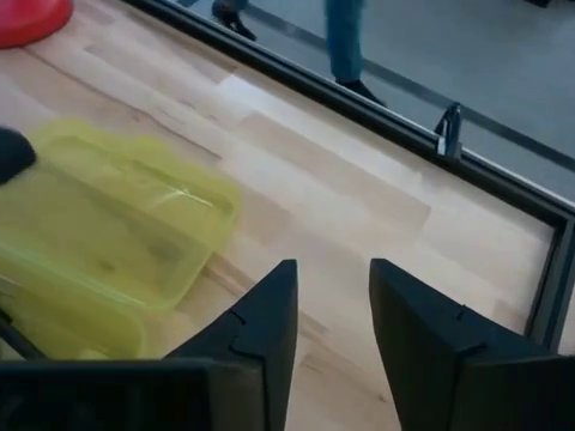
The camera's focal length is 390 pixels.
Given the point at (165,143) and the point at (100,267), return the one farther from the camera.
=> The point at (165,143).
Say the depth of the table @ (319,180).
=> 40.2cm.
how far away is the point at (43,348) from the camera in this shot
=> 30.3cm.
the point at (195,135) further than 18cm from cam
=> Yes.
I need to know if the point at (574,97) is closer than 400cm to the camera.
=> Yes.
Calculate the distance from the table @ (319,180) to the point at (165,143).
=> 16.5cm.
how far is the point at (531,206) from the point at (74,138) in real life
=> 47.7cm.
